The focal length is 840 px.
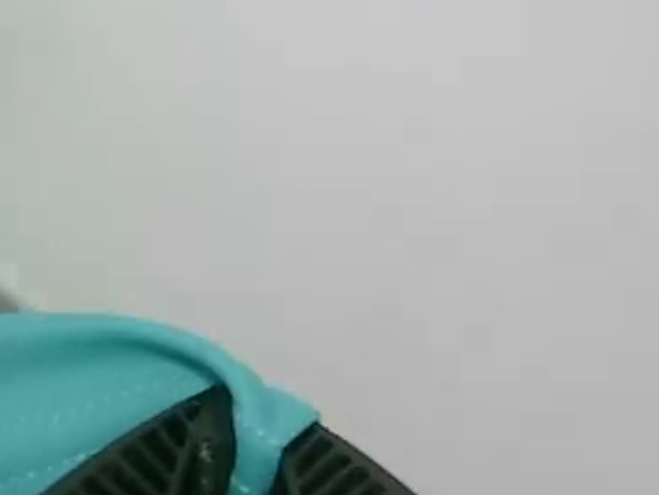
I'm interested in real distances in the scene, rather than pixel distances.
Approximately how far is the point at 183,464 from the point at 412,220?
0.750 ft

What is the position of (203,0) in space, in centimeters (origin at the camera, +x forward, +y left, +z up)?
(29.4, 4.4, 8.7)

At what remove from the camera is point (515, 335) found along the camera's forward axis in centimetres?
34.3

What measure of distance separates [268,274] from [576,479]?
161 mm

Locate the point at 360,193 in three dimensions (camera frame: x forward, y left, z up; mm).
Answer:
(324, -12, 21)

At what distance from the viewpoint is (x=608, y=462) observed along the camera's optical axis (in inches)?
14.28

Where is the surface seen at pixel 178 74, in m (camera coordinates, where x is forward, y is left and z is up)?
(0.308, 0.056, 0.064)

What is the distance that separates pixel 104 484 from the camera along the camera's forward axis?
0.326 ft

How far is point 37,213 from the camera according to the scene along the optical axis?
346mm

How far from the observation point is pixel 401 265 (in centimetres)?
33.7

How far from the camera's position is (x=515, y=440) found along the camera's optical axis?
36.7 cm

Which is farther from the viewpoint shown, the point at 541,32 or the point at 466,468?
the point at 466,468

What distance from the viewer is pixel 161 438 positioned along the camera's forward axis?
4.40 inches

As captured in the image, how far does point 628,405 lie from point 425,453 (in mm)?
88

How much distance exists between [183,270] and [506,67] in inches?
6.00

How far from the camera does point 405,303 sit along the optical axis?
345mm

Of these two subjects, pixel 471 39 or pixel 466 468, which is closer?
pixel 471 39

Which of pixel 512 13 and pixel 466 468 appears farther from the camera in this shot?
pixel 466 468

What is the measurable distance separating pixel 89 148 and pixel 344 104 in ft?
0.342

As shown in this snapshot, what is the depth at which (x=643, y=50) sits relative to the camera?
0.952ft

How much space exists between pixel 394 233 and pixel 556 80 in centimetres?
8.2
